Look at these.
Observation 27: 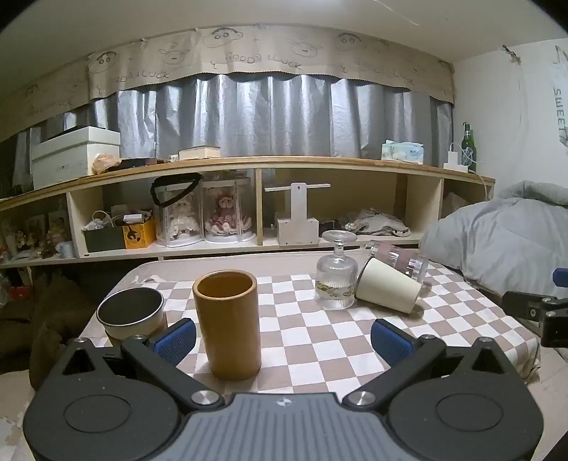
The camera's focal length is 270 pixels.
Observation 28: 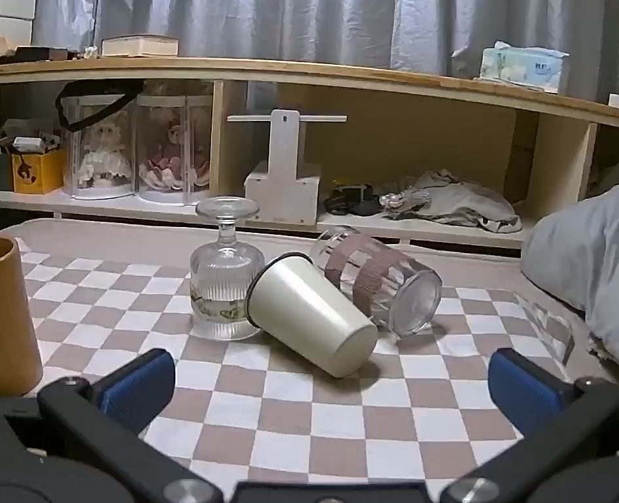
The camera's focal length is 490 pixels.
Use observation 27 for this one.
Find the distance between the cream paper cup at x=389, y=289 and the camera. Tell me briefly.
Around 16.2 in.
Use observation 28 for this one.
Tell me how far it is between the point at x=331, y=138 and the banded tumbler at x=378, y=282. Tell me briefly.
Estimated: 26.3 in.
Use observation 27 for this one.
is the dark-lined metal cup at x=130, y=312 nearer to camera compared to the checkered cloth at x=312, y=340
yes
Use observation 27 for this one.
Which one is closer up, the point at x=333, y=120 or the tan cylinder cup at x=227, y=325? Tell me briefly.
Looks like the tan cylinder cup at x=227, y=325.
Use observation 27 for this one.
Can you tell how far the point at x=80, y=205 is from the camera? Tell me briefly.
I'd estimate 29.9 in.
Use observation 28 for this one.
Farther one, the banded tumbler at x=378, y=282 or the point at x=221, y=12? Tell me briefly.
My answer is the point at x=221, y=12.
